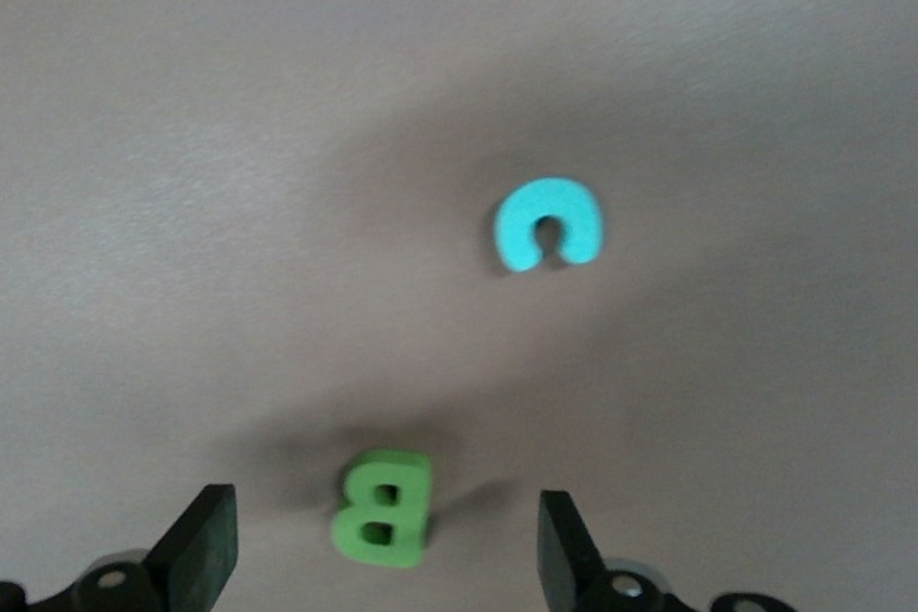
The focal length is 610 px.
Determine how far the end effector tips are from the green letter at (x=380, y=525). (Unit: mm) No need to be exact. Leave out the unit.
12

